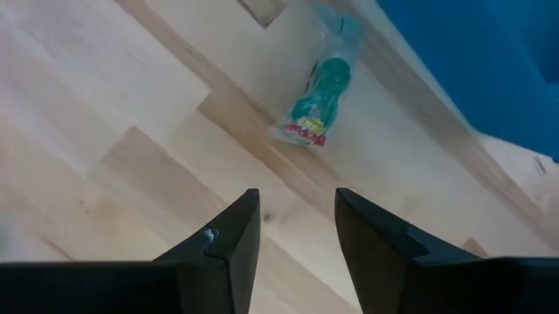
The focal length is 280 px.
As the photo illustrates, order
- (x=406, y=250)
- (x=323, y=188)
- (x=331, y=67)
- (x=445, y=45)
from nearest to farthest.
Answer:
(x=406, y=250) → (x=445, y=45) → (x=331, y=67) → (x=323, y=188)

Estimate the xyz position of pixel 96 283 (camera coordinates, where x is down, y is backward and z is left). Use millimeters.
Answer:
(15, -34, 22)

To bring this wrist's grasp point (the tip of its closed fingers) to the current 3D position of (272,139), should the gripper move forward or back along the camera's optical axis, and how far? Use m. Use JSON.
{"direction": "forward", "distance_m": 0.057}

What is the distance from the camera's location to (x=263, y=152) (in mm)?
167

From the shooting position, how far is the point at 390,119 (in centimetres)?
16.8

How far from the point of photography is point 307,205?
0.573 feet

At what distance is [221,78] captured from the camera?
0.518 ft

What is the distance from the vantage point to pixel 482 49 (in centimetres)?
11.1

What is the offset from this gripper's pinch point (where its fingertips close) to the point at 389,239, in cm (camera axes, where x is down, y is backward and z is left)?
(0.2, 4.0, -1.6)

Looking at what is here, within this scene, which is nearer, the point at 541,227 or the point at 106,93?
the point at 106,93

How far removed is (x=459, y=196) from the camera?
0.180 meters

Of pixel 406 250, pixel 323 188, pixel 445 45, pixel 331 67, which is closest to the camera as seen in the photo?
pixel 406 250

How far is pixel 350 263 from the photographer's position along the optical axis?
93 millimetres

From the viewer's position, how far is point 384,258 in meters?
0.071

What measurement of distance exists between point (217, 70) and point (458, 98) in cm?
13.5

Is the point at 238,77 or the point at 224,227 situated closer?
the point at 224,227

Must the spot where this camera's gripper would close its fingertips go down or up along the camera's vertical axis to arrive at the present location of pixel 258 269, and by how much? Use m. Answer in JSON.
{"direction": "down", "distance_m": 0.054}

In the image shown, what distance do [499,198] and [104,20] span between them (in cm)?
25.7

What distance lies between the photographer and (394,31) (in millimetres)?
159

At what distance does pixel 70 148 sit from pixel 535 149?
0.241 metres

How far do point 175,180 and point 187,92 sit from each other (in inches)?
2.03

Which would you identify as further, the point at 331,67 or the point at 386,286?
the point at 331,67

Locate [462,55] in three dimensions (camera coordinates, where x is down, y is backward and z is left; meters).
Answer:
(-0.044, -0.124, -0.081)

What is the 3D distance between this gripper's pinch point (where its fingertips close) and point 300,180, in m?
0.062

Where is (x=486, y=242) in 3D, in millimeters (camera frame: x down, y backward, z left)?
(58, -187, -139)

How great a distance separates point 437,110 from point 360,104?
0.047 m

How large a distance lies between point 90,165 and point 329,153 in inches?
5.47
